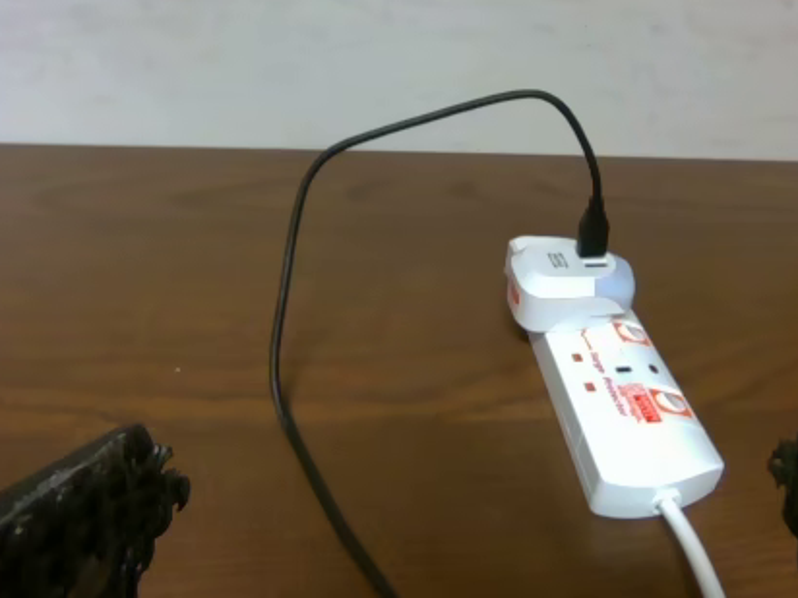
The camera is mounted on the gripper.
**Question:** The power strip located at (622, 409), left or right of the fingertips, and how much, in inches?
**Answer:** 2.9 right

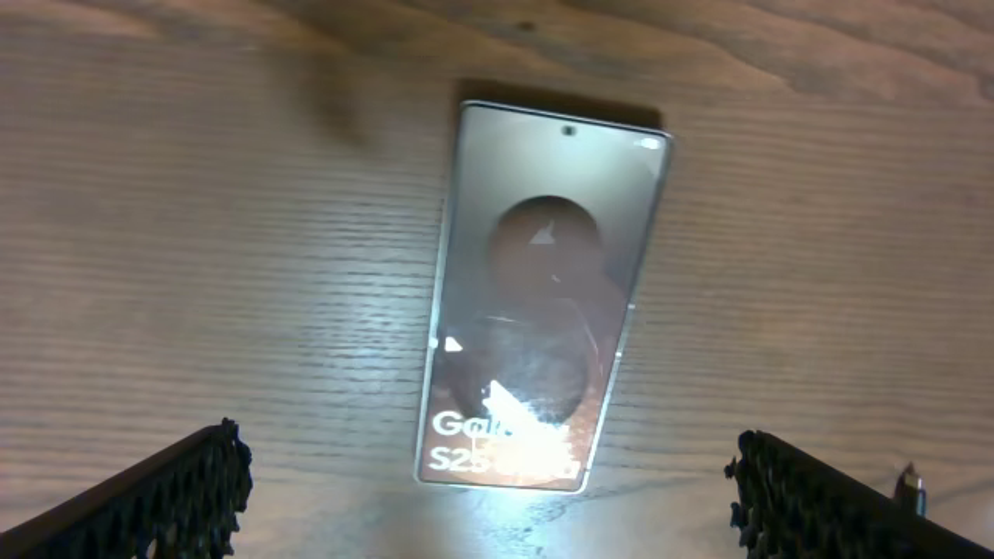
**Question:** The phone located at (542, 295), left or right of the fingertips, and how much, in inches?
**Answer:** 0.7 right

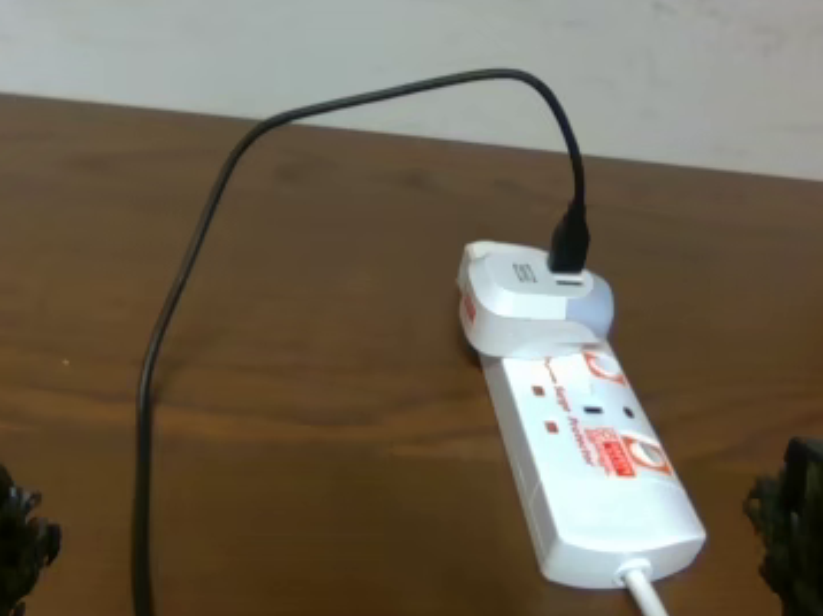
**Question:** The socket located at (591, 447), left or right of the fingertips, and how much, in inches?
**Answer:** 3.4 right

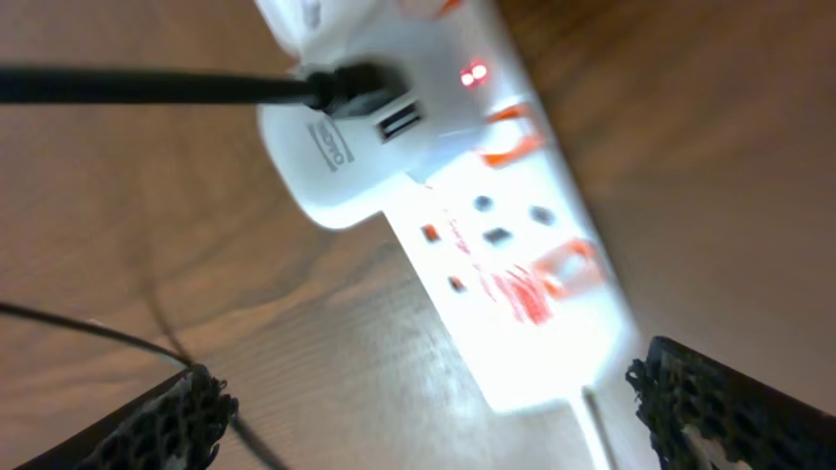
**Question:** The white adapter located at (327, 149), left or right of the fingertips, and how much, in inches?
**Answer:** 1.0 left

